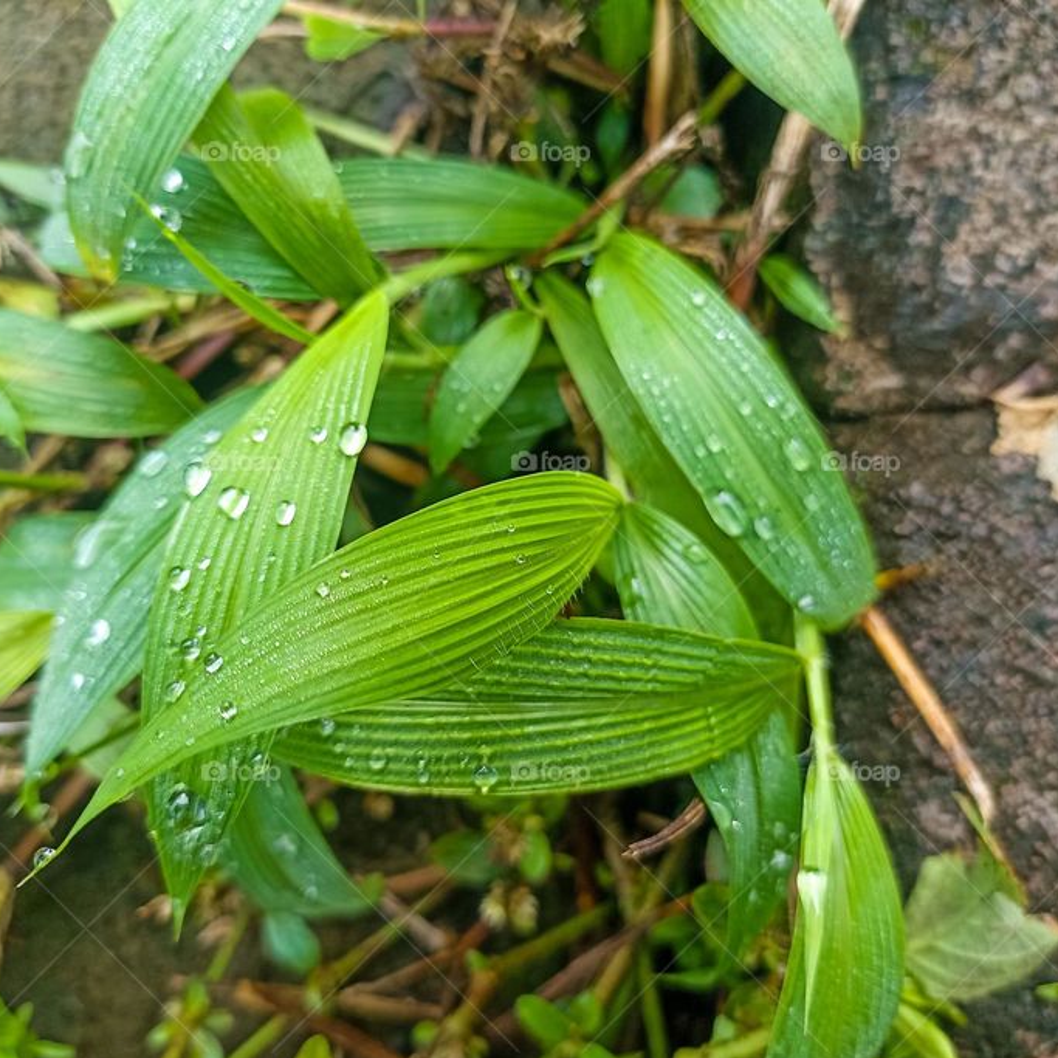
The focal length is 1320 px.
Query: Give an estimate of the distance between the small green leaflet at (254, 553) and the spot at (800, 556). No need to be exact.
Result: 2 inches.
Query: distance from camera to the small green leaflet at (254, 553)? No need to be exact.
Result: 5 inches.
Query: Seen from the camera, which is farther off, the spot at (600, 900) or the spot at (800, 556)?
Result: The spot at (600, 900).
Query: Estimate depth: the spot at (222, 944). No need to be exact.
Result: 7 inches.
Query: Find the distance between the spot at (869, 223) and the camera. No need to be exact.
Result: 7 inches.
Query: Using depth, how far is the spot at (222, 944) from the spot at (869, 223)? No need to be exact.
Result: 5 inches.
